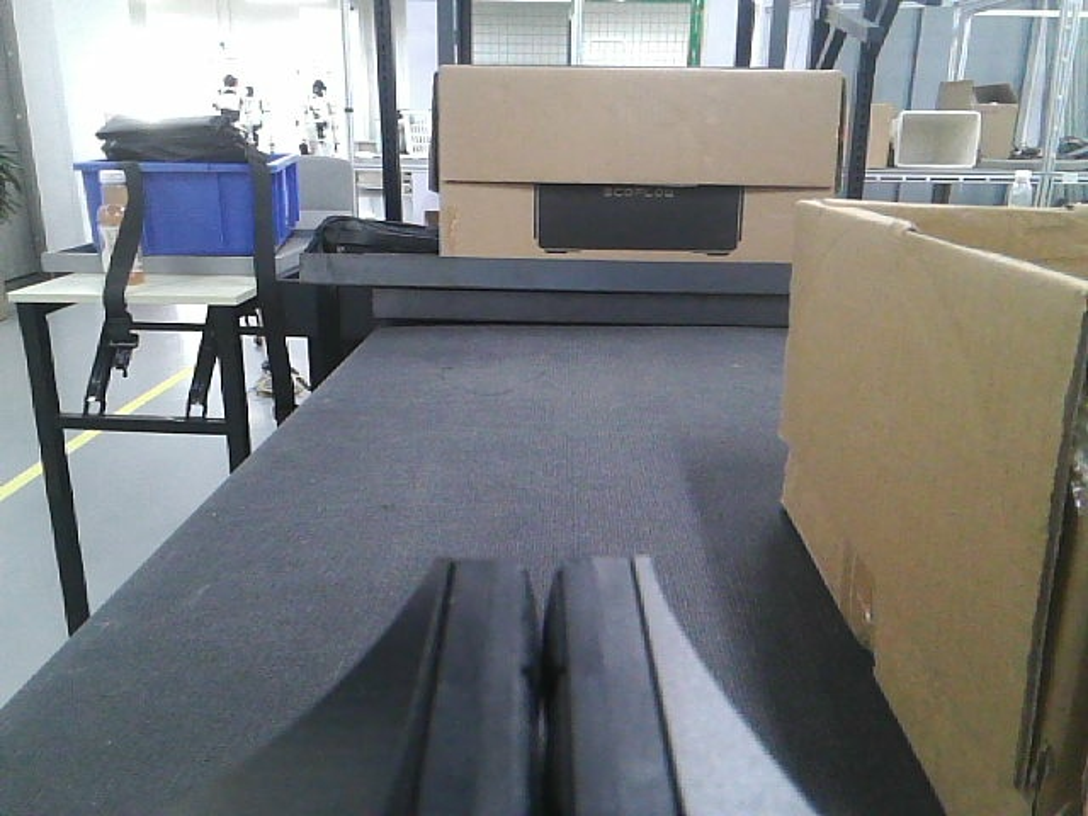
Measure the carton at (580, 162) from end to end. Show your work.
Physical size ≈ 46.4 cm
Opposite edges: (441, 160), (837, 166)
Apparent size = √((837 - 441)² + (166 - 160)²) = 396 px
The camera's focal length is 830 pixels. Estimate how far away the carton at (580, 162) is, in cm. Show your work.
Depth = focal length · physical size / apparent size = 830 · 46.4 / 396 = 97.3 cm
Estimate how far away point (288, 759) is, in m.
0.070
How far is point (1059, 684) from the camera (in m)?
0.225
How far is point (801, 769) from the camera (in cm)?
32.0
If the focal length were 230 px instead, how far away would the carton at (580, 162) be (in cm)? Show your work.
Depth = focal length · physical size / apparent size = 230 · 46.4 / 396 = 26.9 cm
